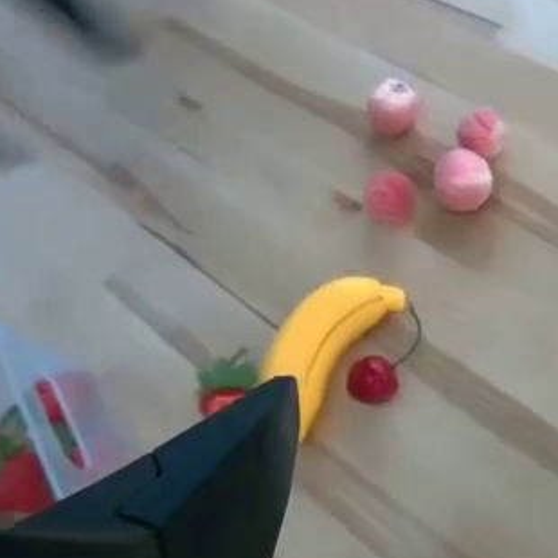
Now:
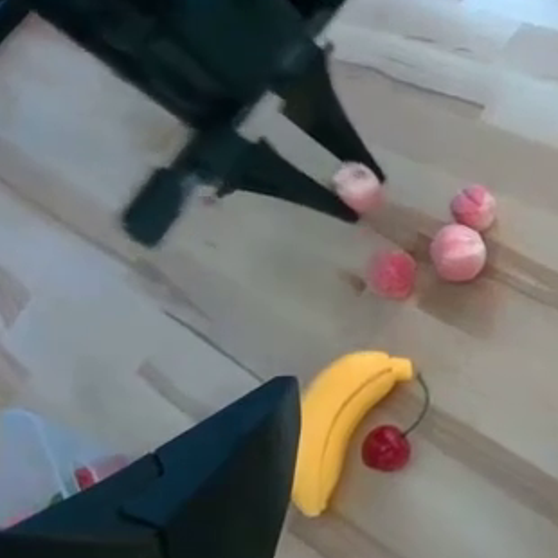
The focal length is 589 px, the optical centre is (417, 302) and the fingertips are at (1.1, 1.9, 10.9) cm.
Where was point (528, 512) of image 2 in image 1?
[514, 452]
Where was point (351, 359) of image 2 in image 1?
[340, 284]
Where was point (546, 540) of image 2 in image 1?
[530, 482]
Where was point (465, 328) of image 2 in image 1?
[463, 261]
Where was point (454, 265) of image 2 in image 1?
[458, 193]
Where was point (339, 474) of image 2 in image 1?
[321, 403]
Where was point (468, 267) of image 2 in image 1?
[473, 196]
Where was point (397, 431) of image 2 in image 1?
[386, 363]
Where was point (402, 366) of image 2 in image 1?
[394, 296]
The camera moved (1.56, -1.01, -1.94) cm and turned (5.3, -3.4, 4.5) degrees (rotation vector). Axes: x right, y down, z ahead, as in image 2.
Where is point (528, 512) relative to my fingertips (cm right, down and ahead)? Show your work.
Match in image 1: (514, 452)
Lens distortion: small
Corrected for the turn = (514, 452) rotated by (-5.3, 3.4, -4.5) degrees = (568, 504)
Disparity in x = 568 - 528 = 40 px
Pixels from centre = 568 - 417 = 151 px
Depth = (focal length · move right - pixels from centre · move ahead) / disparity = (589 · 1.56 - 151 · (-1.94)) / 40 = (918.84 - (-292.94)) / 40 = 1211.78 / 40 = 30.3 cm
Right of the camera = (x - centre x) · depth / focal length = (528 - 417) · 30.3 / 589 = 5.7 cm
Down from the camera = (y - centre y) · depth / focal length = (512 - 302) · 30.3 / 589 = 10.8 cm
From the fingertips = (right, down, depth) - fingertips = (5.7, 10.8, 30.3) - (1.1, 1.9, 10.9) = (4.6, 8.9, 19.4) cm
If I closed now, would that point be between the fingertips? no
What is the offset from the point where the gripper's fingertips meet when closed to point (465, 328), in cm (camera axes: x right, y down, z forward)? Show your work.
Match in image 1: (463, 261)
Lens distortion: small
Corrected for the turn = (463, 261) rotated by (-5.3, 3.4, -4.5) degrees = (497, 311)
Disparity in x = 497 - 465 = 32 px
Pixels from centre = 497 - 417 = 80 px
Depth = (focal length · move right - pixels from centre · move ahead) / disparity = (589 · 1.56 - 80 · (-1.94)) / 32 = (918.84 - (-155.2)) / 32 = 1074.04 / 32 = 33.6 cm
Right of the camera = (x - centre x) · depth / focal length = (465 - 417) · 33.6 / 589 = 2.7 cm
Down from the camera = (y - centre y) · depth / focal length = (328 - 302) · 33.6 / 589 = 1.5 cm
From the fingertips = (right, down, depth) - fingertips = (2.7, 1.5, 33.6) - (1.1, 1.9, 10.9) = (1.6, -0.4, 22.7) cm
If I closed now, would that point be between the fingertips? no
